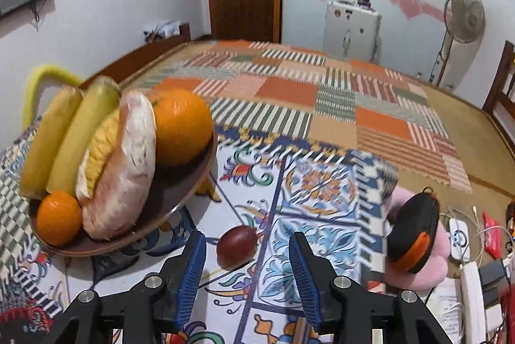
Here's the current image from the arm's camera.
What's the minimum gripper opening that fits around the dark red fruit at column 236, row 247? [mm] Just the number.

24

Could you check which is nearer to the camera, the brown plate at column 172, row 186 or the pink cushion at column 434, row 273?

brown plate

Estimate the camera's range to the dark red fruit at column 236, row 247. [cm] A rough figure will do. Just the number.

13

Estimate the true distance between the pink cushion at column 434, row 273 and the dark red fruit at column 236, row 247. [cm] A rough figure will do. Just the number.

32

